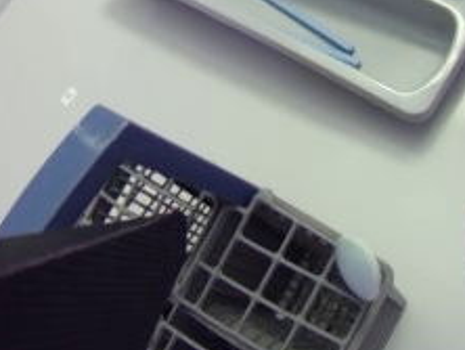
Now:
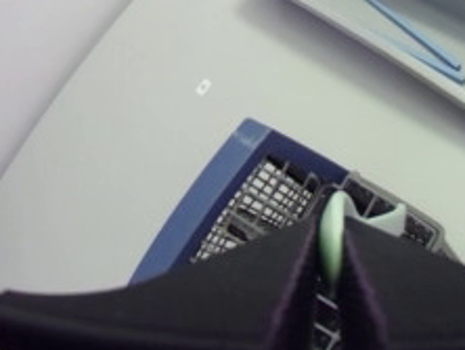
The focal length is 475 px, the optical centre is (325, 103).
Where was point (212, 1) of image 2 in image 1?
[82, 2]
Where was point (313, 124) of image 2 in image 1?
[189, 129]
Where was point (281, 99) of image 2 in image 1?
[155, 101]
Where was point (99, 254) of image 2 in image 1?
out of view
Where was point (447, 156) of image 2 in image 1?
[346, 153]
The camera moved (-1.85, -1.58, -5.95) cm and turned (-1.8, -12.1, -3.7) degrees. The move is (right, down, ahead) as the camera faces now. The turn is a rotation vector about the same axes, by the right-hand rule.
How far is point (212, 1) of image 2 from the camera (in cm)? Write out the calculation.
Same point in image 1: (82, 2)
Lens distortion: too large to triangulate
Depth ≈ 59.6 cm
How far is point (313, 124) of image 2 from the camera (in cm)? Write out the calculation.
Same point in image 1: (189, 129)
Lens distortion: too large to triangulate
Depth ≈ 44.7 cm
